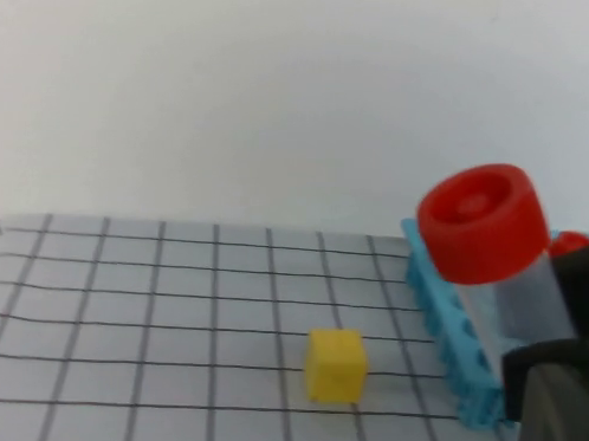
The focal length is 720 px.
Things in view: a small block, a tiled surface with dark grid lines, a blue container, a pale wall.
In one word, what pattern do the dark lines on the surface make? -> Grid
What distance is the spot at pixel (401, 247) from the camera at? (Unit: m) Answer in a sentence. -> It's roughly 0.706 m from the lens.
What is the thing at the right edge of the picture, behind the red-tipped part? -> It looks like a light blue container with raised sides, partly hidden from view.
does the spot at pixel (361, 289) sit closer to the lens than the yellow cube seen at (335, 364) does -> No.
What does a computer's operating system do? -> It manages the computer's hardware and lets other programs run on it.
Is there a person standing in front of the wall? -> No, there is nobody standing in front of the wall.
